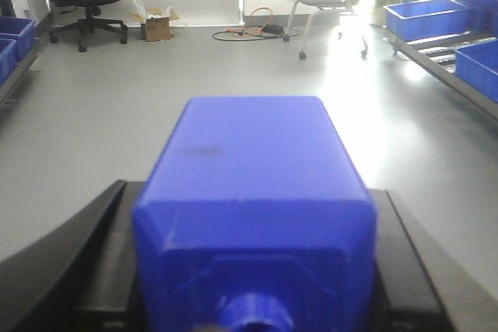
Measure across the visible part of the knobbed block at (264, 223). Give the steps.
Physical size ≈ 4.2 cm
Opposite edges: (134, 223), (376, 223)
Size in the image = 376 - 134 = 242 px
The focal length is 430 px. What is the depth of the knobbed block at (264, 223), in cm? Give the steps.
Depth = focal length * physical size / size in the image = 430 * 4.2 / 242 = 7.5 cm
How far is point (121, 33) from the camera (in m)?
3.422
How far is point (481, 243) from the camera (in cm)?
149.7
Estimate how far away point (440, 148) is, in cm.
202.6
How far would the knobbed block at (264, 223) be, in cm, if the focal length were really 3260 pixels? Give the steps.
Depth = focal length * physical size / size in the image = 3260 * 4.2 / 242 = 56.6 cm
